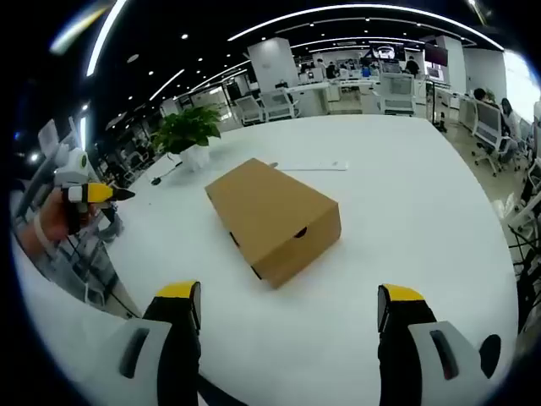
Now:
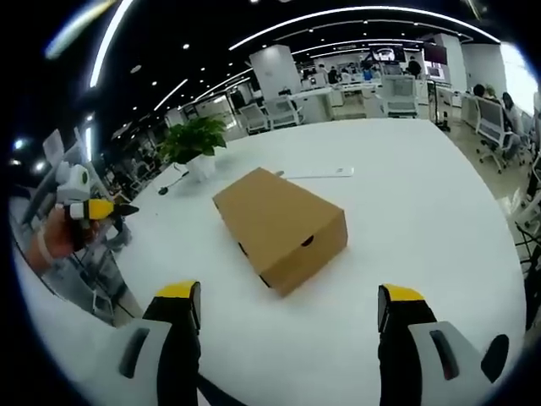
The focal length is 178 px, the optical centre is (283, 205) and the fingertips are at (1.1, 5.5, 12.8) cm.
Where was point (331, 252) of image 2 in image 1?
[324, 244]
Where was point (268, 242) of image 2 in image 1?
[260, 232]
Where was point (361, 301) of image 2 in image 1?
[355, 295]
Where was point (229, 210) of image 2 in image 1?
[221, 200]
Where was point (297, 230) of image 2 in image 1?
[291, 221]
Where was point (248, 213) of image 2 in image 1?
[241, 203]
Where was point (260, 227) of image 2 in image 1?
[253, 218]
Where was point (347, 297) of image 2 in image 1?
[341, 291]
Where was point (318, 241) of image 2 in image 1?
[311, 233]
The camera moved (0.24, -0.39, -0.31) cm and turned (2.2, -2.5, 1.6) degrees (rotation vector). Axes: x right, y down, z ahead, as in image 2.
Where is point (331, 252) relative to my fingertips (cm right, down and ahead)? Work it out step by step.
Same point in image 1: (324, 244)
Lens distortion: small
Without the rotation = (324, 244) rotated by (-2.2, 2.5, -1.6) degrees = (334, 250)
Shift in x = 334 − 331 = 3 px, too small to triangulate
Estimated depth ≈ 28.8 cm
Right of the camera ≈ 8.3 cm
Down from the camera ≈ 7.9 cm
Offset = (right, down, depth) − fingertips = (8.3, 7.9, 28.8) − (1.1, 5.5, 12.8) = (7.2, 2.4, 16.0) cm
Between the fingers? no
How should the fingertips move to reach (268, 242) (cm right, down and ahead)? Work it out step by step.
Same point in image 1: (260, 232)
Lens distortion: small
Without the rotation = (260, 232) rotated by (-2.2, 2.5, -1.6) degrees = (269, 239)
Shift in y = 239 − 242 = -3 px, too small to triangulate
Estimated depth ≈ 25.7 cm
Right of the camera = (x − centre x) × depth ÷ focal length = (268 − 283) × 25.7 ÷ 178 = -2.2 cm
Down from the camera = (y − centre y) × depth ÷ focal length = (242 − 205) × 25.7 ÷ 178 = 5.3 cm
Offset = (right, down, depth) − fingertips = (-2.2, 5.3, 25.7) − (1.1, 5.5, 12.8) = (-3.3, -0.2, 12.9) cm
Between the fingers? no
